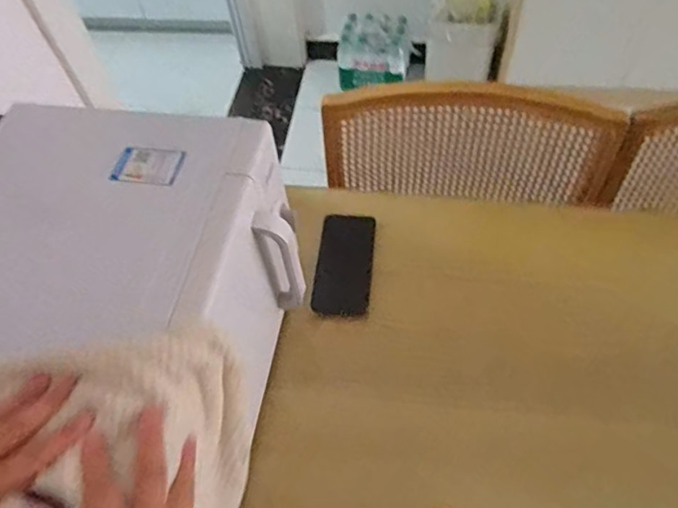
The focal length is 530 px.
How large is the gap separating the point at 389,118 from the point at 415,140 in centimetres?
6.5

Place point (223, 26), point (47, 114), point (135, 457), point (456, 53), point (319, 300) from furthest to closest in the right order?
point (223, 26)
point (456, 53)
point (319, 300)
point (47, 114)
point (135, 457)

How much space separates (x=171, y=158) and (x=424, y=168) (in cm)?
56.7

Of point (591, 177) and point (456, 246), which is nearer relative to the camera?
point (456, 246)

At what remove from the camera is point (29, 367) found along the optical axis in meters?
0.401

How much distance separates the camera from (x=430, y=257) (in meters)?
0.759

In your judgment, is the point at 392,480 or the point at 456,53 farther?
the point at 456,53

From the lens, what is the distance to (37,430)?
0.365 metres

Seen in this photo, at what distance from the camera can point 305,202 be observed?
0.811 meters

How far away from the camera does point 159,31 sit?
8.146 ft

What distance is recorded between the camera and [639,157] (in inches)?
34.94

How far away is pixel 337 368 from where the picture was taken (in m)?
0.725

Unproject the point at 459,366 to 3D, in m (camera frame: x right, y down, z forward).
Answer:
(0.158, 0.148, 0.693)

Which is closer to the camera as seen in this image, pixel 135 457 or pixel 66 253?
pixel 135 457

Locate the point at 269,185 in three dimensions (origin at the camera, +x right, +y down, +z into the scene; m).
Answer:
(-0.075, -0.075, 0.583)

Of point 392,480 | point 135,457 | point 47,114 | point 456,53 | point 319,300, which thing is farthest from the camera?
point 456,53

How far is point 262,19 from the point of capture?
2.245m

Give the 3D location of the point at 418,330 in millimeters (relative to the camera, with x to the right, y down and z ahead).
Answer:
(109, 104, 723)

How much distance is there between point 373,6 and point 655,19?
986 millimetres

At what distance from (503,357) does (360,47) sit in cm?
172.3

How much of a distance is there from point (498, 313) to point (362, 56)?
5.363 feet

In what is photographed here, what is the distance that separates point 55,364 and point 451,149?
0.745 meters

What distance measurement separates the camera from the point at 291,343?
733 millimetres
